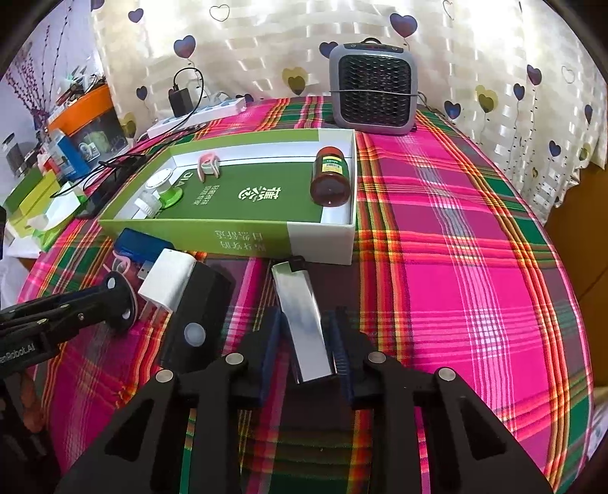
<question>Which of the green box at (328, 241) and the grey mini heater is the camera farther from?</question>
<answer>the grey mini heater</answer>
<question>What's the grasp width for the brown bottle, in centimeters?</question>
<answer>about 2.7 cm</answer>
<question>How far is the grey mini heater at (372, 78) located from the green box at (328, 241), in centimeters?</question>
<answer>about 23.9 cm</answer>
